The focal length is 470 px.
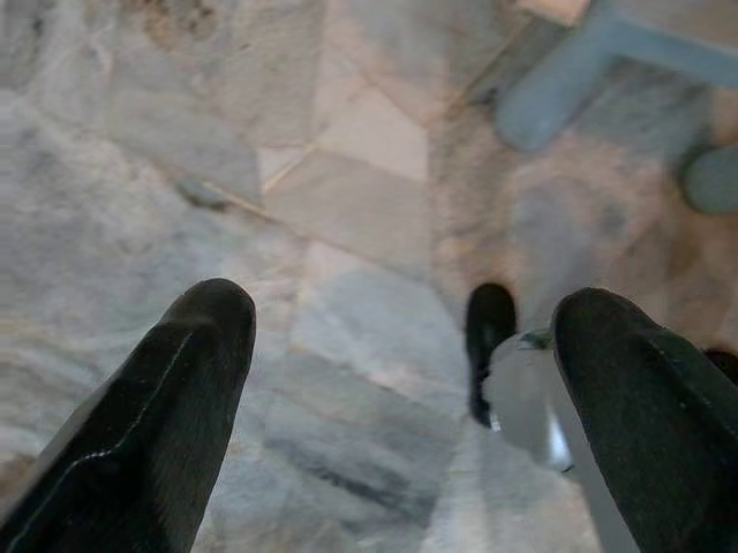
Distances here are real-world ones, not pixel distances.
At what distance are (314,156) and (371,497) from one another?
492 mm

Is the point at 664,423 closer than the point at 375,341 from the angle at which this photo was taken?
Yes

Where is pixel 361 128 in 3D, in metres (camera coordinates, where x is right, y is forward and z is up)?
(-0.016, 0.661, 0.210)

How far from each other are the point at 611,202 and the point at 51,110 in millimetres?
823

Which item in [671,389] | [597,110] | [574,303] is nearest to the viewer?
[671,389]

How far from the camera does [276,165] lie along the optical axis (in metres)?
0.67

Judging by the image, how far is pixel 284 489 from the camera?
681mm

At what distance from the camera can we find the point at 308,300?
26.46 inches

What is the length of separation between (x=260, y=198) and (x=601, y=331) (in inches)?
24.92

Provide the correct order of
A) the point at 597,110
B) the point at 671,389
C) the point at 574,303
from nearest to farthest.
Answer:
the point at 671,389 < the point at 574,303 < the point at 597,110

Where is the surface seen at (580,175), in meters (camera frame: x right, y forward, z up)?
(0.283, 0.640, 0.140)

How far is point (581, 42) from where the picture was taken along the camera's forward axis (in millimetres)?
397

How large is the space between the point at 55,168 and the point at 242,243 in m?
0.31

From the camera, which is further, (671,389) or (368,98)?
(368,98)

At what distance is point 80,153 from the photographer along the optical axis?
0.70 metres

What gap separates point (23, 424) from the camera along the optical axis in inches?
28.22

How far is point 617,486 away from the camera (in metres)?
0.08

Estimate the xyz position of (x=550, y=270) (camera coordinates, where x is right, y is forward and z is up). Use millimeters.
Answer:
(244, 646, 11)

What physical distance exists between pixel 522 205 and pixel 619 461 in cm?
60.6

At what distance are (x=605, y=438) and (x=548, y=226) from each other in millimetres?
605

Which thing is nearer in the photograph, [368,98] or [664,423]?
[664,423]

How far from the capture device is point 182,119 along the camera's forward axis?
2.236 ft

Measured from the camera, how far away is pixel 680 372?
67mm
